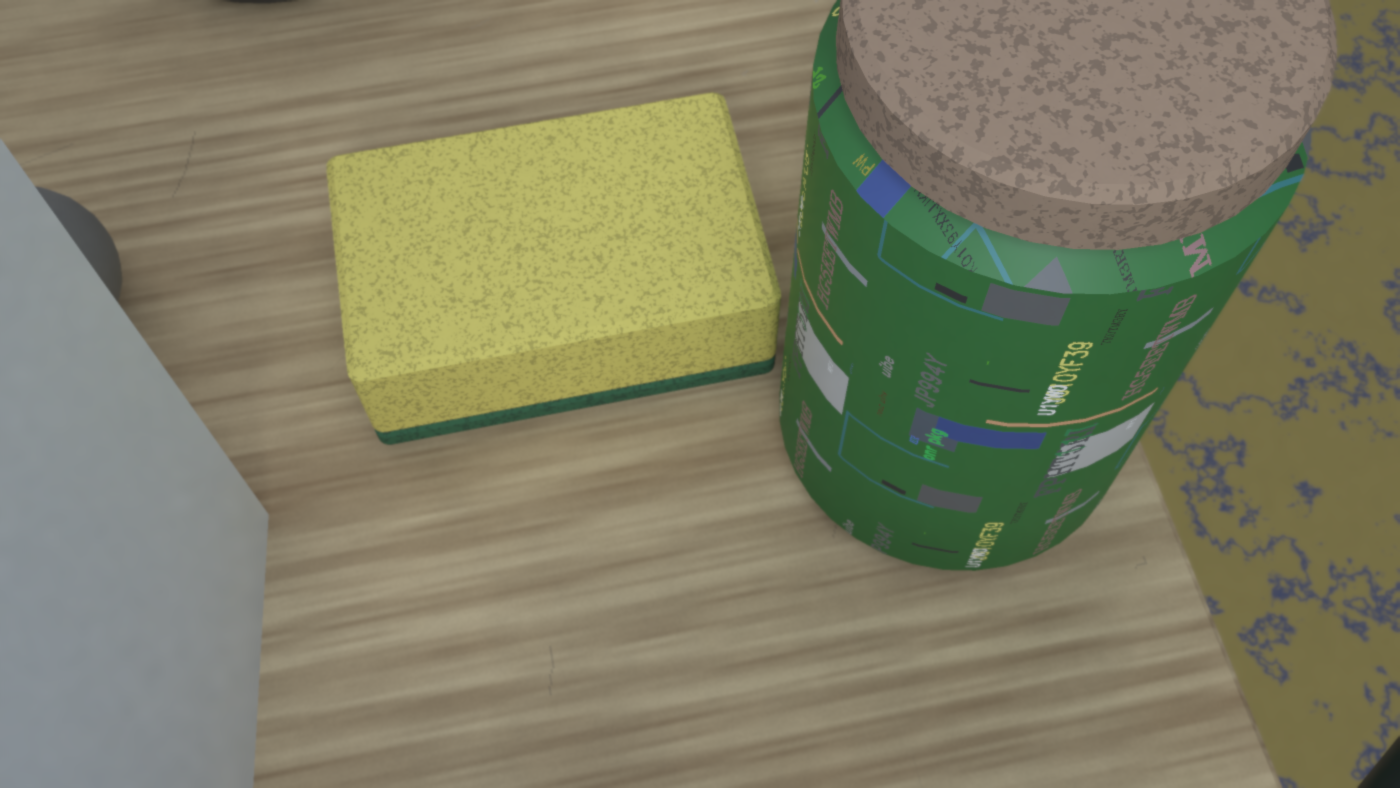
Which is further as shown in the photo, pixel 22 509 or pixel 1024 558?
pixel 1024 558

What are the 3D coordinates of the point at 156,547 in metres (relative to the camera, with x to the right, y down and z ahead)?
(-0.098, 0.028, 0.244)

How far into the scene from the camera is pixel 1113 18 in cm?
20.3

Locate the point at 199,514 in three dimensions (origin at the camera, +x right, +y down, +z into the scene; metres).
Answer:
(-0.100, 0.024, 0.269)

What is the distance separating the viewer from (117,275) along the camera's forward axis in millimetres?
326

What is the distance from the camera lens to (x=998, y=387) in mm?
231

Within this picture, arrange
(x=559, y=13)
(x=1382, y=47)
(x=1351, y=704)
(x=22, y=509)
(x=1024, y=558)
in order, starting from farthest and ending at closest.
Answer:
(x=1382, y=47)
(x=1351, y=704)
(x=559, y=13)
(x=1024, y=558)
(x=22, y=509)

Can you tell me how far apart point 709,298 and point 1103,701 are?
12.4 cm

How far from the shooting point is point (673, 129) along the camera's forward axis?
0.328m

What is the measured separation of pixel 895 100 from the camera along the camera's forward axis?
196 mm

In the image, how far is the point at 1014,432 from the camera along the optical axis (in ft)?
0.800

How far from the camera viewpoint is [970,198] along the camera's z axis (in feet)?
0.646

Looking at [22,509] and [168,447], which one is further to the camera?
[168,447]

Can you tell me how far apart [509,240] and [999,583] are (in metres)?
0.138

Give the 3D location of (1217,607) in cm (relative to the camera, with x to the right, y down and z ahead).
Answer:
(41.6, 17.2, 108.7)

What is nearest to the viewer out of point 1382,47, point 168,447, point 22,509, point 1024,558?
point 22,509

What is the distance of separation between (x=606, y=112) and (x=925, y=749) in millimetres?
167

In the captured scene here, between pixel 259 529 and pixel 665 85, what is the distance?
0.541 feet

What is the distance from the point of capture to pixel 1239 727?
0.961ft

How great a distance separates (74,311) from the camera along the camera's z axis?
21.7cm

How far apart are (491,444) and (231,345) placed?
0.073 meters

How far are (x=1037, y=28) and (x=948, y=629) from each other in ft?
0.487

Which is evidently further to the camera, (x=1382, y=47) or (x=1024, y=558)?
(x=1382, y=47)
